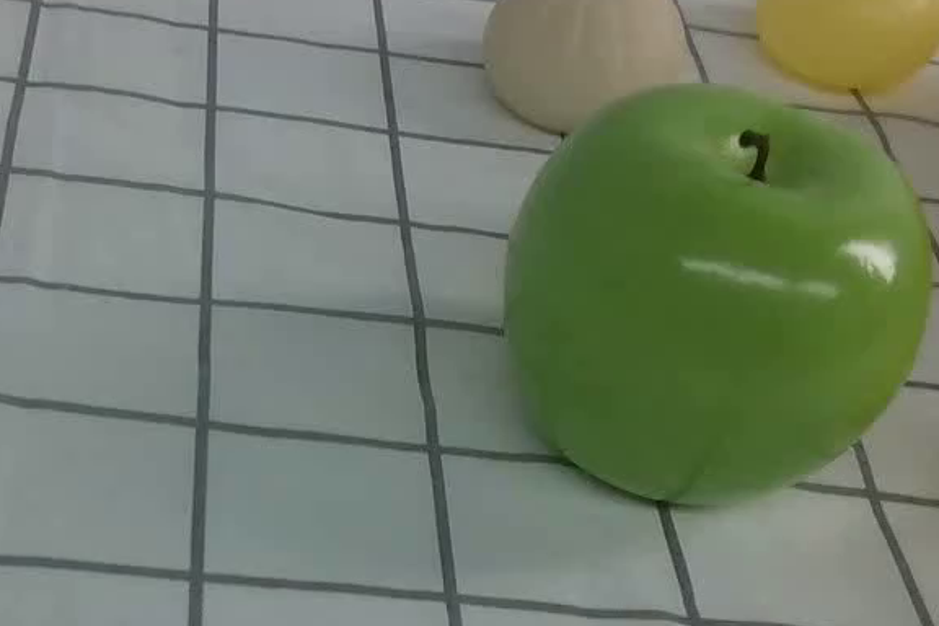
Query: The green apple: how wide?
Result: approx. 7.8 cm
Query: How much is the distance from the off-white bun at (584, 41) to the green apple at (714, 292)?
Result: approx. 14.6 cm
Query: What's the range from the camera to the off-white bun?
Result: approx. 38.1 cm
